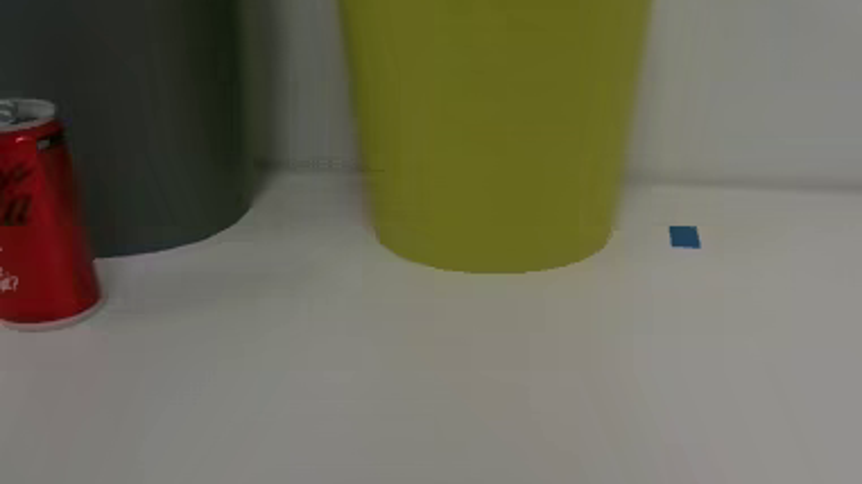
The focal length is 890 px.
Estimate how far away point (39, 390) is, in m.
0.41
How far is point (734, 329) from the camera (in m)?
0.48
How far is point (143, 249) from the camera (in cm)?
53.9
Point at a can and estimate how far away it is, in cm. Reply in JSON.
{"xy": [41, 215], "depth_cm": 42.8}
